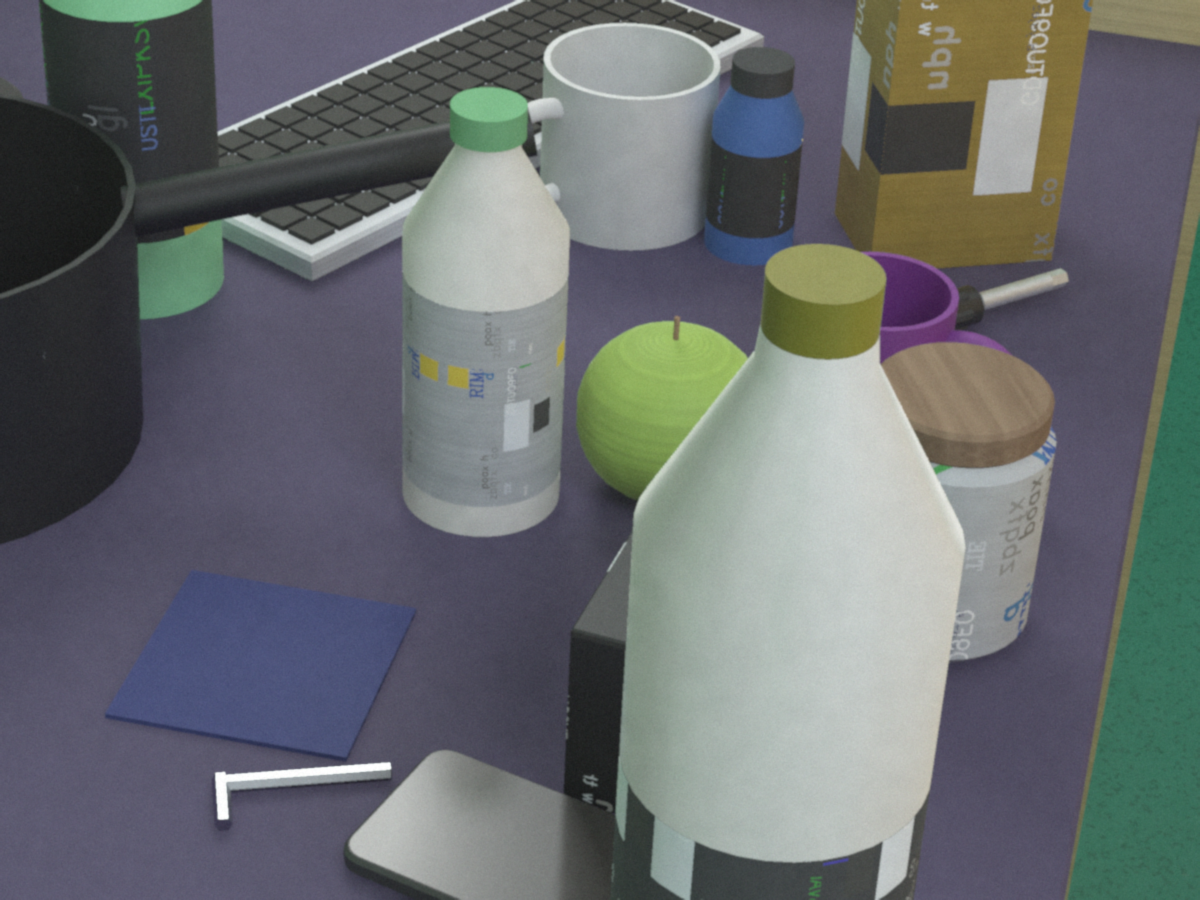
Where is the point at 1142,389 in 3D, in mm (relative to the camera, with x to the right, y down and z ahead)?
(249, -28, 1199)

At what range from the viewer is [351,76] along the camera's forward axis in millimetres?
1404

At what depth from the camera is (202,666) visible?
3.278 feet

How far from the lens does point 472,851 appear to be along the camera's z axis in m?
0.911

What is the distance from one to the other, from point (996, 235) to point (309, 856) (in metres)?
0.530

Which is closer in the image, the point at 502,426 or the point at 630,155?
the point at 502,426

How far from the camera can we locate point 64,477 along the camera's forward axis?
1069 mm

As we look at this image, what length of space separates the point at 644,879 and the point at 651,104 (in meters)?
0.590

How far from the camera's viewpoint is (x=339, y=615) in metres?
1.029

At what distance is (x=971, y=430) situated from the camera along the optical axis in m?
0.966

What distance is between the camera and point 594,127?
1.254 m

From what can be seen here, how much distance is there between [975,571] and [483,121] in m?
0.254

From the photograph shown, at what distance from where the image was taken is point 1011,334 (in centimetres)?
123.6

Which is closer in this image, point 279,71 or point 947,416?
point 947,416

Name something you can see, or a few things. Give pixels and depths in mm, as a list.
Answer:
- mug (626, 143): 1255 mm
- phone (482, 837): 917 mm

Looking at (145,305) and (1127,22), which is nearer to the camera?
(145,305)

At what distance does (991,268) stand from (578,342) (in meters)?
0.220

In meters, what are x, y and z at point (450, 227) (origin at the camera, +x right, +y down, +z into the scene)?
(-0.058, -0.086, 1.013)
